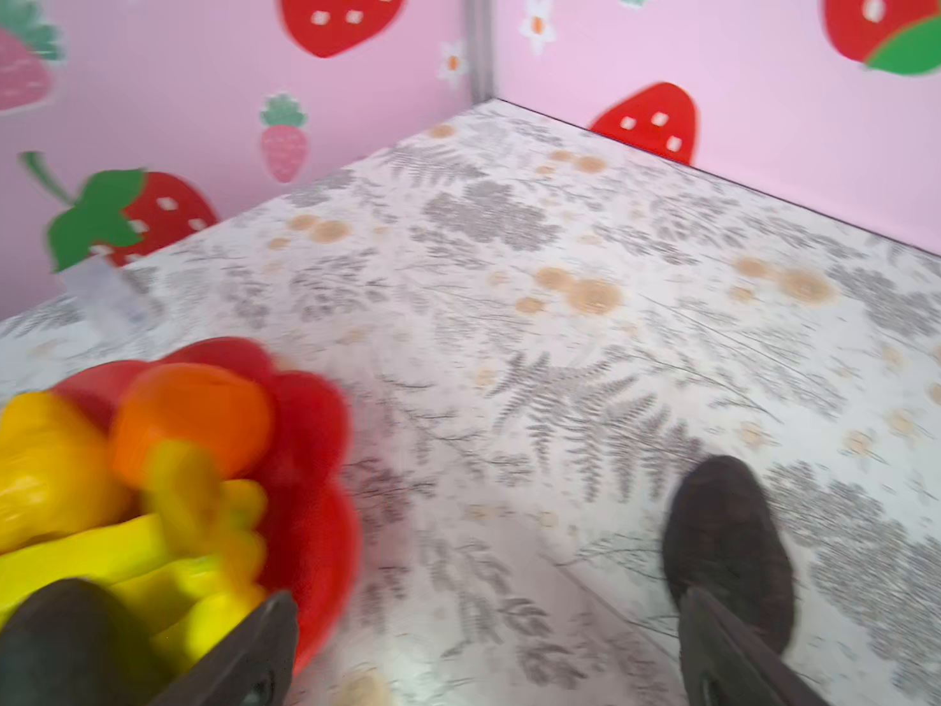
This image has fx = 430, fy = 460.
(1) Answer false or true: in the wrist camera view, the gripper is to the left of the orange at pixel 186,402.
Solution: false
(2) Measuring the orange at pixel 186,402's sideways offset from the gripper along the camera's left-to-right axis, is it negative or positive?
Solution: negative
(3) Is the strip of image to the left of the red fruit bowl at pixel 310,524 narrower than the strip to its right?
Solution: yes
